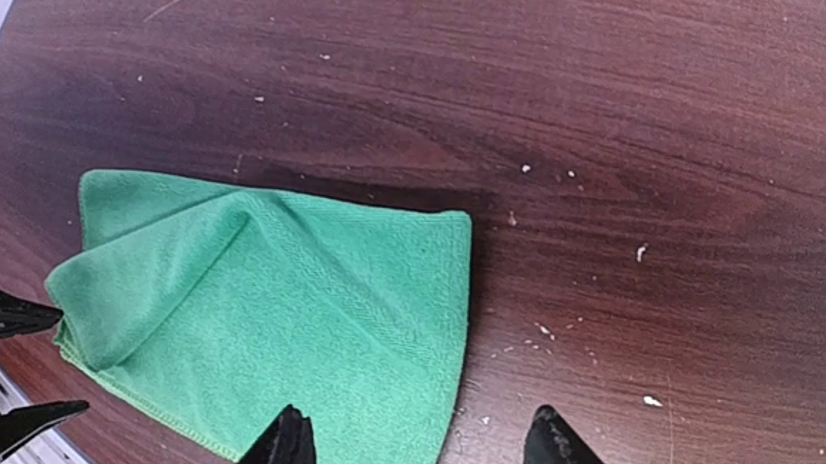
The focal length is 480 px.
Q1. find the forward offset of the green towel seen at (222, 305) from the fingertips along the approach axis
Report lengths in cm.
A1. About 13.3 centimetres.

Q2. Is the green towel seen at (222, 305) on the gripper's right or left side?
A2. Left.

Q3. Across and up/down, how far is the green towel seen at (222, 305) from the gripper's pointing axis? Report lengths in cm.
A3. Left 10.4 centimetres and down 7.8 centimetres.

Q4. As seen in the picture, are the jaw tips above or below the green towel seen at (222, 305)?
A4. Below.

